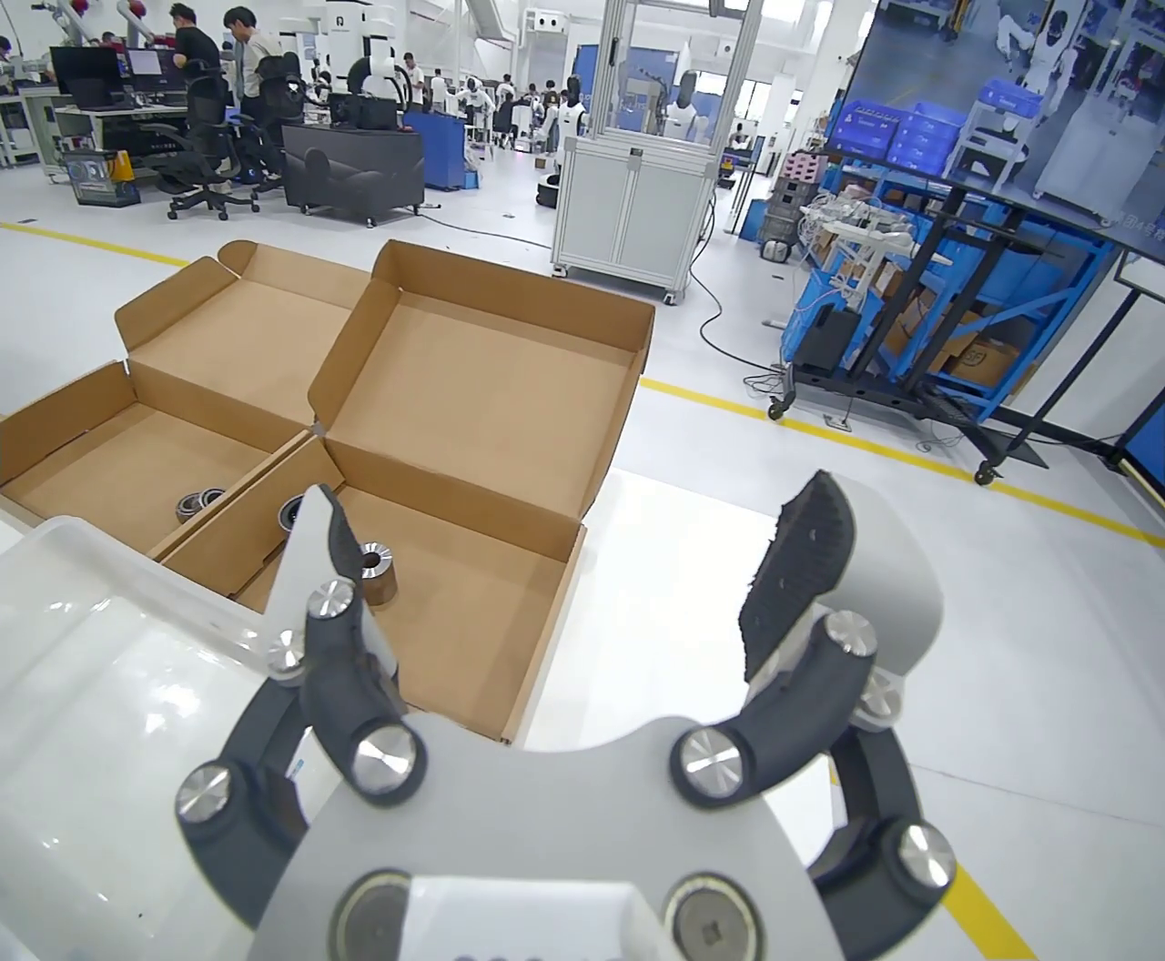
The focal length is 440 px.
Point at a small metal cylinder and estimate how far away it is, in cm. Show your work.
Location: (378, 575)
Edge pixels: (378, 542), (380, 604)
Apparent span = √((380 - 378)² + (604 - 542)²) = 62 px
Actual span ≈ 6.0 cm
Depth = focal length × actual span / apparent span = 440 × 6.0 / 62 = 42.6 cm
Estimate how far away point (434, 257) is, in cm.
48.8
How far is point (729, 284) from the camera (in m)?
3.281
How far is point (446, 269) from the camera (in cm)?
49.7
